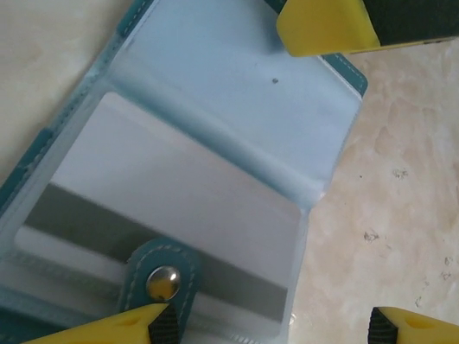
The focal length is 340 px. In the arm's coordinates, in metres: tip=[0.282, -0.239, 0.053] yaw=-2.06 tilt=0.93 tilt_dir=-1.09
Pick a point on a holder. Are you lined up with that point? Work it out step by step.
Holder: pixel (233, 92)
Going straight down, the gripper lands at: (233, 317)
Offset right in the image ≈ -0.003 m
Offset up in the image ≈ 0.082 m
Image right, in the arm's axes = (cos(yaw), sin(yaw)) = (cos(-2.06), sin(-2.06)) = (-0.470, -0.883)
Image up, in the arm's axes = (-sin(yaw), cos(yaw)) = (0.883, -0.470)
Move = offset right × image right + offset up × image up = -0.003 × (-0.470, -0.883) + 0.082 × (0.883, -0.470) = (0.074, -0.036) m
New position = tip + move = (0.282, -0.239) + (0.074, -0.036) = (0.356, -0.275) m
Length of the move = √(0.074² + (-0.036)²) = 0.082 m
Lined up (within 0.02 m)? 0.082 ≥ 0.02, so no
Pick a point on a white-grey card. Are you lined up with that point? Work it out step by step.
White-grey card: pixel (173, 195)
Going straight down, the gripper lands at: (233, 317)
Offset right in the image ≈ -0.023 m
Offset up in the image ≈ 0.037 m
Image right, in the arm's axes = (cos(yaw), sin(yaw)) = (cos(-2.06), sin(-2.06)) = (-0.470, -0.883)
Image up, in the arm's axes = (-sin(yaw), cos(yaw)) = (0.883, -0.470)
Move = offset right × image right + offset up × image up = -0.023 × (-0.470, -0.883) + 0.037 × (0.883, -0.470) = (0.043, 0.003) m
New position = tip + move = (0.282, -0.239) + (0.043, 0.003) = (0.325, -0.236) m
Length of the move = √(0.043² + 0.003²) = 0.043 m
Lined up (within 0.02 m)? 0.043 ≥ 0.02, so no
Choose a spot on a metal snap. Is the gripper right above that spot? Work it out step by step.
Metal snap: pixel (162, 283)
Going straight down, the gripper lands at: (233, 317)
Offset right in the image ≈ -0.026 m
Offset up in the image ≈ 0.010 m
Image right, in the arm's axes = (cos(yaw), sin(yaw)) = (cos(-2.06), sin(-2.06)) = (-0.470, -0.883)
Image up, in the arm's axes = (-sin(yaw), cos(yaw)) = (0.883, -0.470)
Move = offset right × image right + offset up × image up = -0.026 × (-0.470, -0.883) + 0.010 × (0.883, -0.470) = (0.021, 0.018) m
New position = tip + move = (0.282, -0.239) + (0.021, 0.018) = (0.303, -0.221) m
Length of the move = √(0.021² + 0.018²) = 0.028 m
Lined up (within 0.02 m)? 0.028 ≥ 0.02, so no
